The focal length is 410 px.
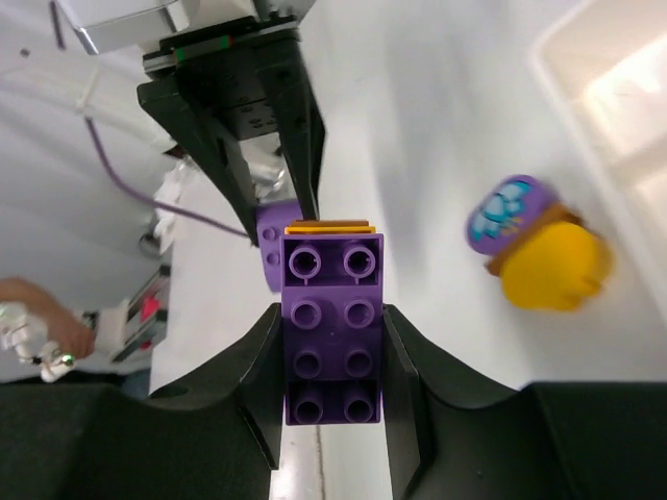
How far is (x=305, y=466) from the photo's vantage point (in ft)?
1.429

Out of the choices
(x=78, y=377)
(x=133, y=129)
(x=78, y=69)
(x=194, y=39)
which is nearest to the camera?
(x=194, y=39)

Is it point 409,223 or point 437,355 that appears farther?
point 409,223

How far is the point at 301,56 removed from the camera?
198 mm

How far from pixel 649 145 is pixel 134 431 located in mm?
284

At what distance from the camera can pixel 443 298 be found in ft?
1.124

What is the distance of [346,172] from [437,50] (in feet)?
0.525

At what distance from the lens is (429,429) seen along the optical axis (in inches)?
2.69

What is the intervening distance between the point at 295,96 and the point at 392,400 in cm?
16.4

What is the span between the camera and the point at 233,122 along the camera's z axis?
0.260 metres

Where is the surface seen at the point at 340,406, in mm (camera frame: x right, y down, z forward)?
(0, 49, 132)

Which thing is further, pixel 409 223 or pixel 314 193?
pixel 409 223

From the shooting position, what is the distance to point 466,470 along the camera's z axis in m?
0.057

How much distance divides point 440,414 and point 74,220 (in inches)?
59.80

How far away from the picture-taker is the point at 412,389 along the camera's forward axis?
8.0 cm

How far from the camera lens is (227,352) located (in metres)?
0.098

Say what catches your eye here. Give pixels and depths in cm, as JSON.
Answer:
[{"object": "orange plate", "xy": [330, 223], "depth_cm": 14.0}, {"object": "long purple brick", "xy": [331, 297], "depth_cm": 12.4}]

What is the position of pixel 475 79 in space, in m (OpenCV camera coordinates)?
(0.119, -0.155, 0.360)
